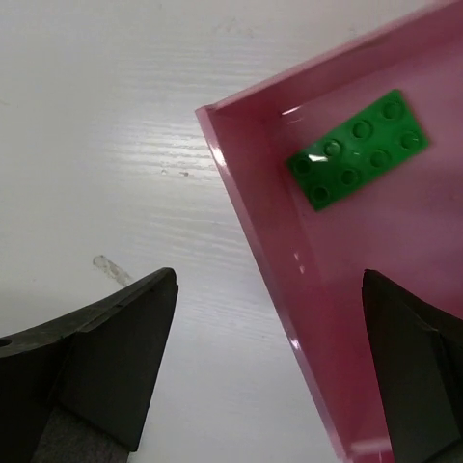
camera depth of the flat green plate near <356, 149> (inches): 7.4
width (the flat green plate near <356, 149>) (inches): 1.2
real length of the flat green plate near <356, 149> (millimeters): 65
